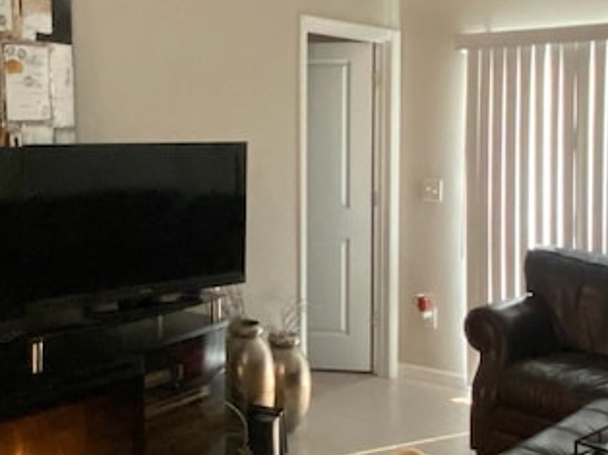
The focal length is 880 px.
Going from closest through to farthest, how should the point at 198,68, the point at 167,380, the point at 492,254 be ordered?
the point at 167,380, the point at 198,68, the point at 492,254

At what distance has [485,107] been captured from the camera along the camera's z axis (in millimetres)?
5001

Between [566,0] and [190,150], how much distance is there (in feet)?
7.91

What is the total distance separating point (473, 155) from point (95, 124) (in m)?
2.33

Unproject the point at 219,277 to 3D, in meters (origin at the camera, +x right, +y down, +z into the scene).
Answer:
(-0.36, 0.21, 3.75)

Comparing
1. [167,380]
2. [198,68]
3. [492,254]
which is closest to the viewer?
[167,380]

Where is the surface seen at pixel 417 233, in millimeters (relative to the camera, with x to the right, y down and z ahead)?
(692, 32, 5431)

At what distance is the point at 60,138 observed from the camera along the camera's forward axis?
3.43 metres

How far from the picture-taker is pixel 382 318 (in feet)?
18.1

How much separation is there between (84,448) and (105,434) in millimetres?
91

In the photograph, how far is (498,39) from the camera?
4.91m

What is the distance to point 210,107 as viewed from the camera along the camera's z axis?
13.7ft

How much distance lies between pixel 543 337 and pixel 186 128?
192 centimetres

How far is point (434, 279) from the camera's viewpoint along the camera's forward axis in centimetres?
539

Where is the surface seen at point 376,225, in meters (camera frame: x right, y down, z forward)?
(0.45, -0.02, 5.46)

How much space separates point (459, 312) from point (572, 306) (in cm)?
114

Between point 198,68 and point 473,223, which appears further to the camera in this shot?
point 473,223

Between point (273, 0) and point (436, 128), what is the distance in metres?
1.37

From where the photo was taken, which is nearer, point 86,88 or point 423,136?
point 86,88

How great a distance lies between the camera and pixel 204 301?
3664mm

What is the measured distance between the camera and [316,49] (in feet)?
17.8

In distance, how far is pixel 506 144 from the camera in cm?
494

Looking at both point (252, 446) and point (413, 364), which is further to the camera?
point (413, 364)
